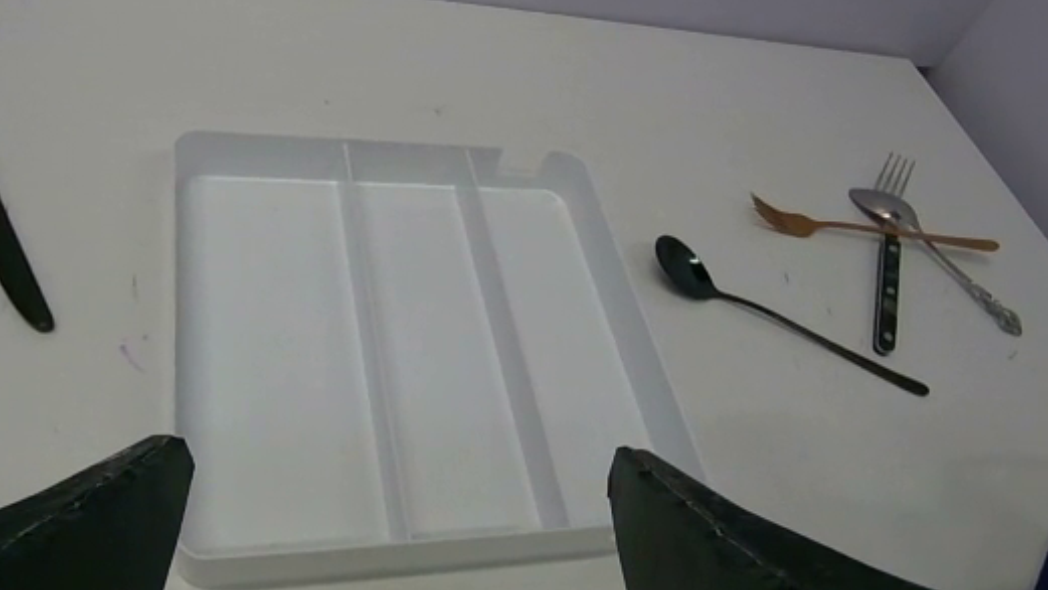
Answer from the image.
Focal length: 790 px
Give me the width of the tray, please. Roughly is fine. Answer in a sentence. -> I'd say 27 cm.
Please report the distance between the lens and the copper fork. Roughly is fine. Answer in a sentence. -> I'd say 59 cm.
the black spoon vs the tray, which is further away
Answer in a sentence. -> The black spoon lies farther out.
